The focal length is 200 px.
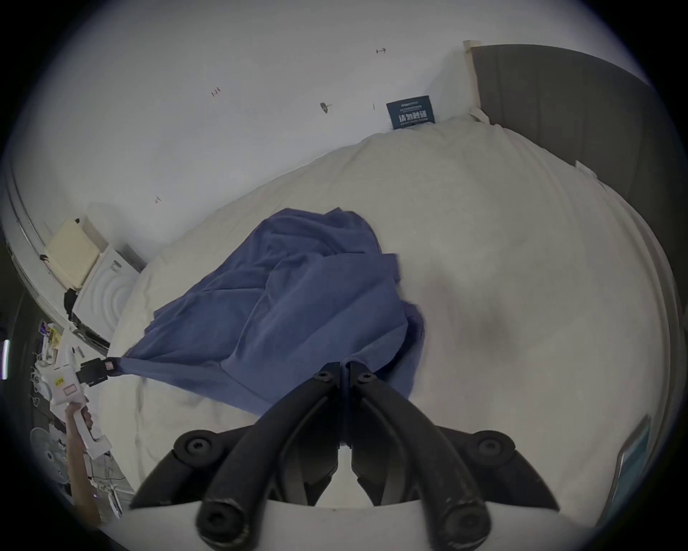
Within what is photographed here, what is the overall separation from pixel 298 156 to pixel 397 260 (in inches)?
27.45

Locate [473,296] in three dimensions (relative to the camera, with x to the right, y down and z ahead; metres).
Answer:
(0.132, 0.021, 0.180)

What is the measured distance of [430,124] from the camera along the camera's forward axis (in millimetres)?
567

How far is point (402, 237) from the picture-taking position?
265mm

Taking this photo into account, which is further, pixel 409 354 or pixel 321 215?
pixel 321 215

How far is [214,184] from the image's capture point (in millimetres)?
753

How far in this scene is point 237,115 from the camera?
1.795ft

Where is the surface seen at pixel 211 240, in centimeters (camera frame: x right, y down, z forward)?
(-41.7, -11.0, 55.1)

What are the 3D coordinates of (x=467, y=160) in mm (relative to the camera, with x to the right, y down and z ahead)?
(255, -239, 329)

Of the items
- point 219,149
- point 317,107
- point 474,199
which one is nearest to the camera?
point 474,199

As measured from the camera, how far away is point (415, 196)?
12.24 inches

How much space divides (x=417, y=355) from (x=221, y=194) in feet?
3.286

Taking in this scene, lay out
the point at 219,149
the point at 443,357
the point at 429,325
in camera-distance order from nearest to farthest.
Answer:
the point at 443,357 → the point at 429,325 → the point at 219,149

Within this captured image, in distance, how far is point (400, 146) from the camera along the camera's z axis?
48.1 cm

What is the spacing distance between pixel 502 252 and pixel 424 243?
3.94 inches

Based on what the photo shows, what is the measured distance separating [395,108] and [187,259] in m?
0.922

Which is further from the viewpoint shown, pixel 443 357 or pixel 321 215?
pixel 321 215

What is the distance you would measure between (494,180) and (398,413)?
1.241ft

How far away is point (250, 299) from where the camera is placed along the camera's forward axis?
0.282 metres

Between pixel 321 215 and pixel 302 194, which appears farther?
pixel 302 194

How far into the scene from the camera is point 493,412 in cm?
11.3

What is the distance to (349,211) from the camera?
13.33 inches

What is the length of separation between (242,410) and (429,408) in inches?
8.21
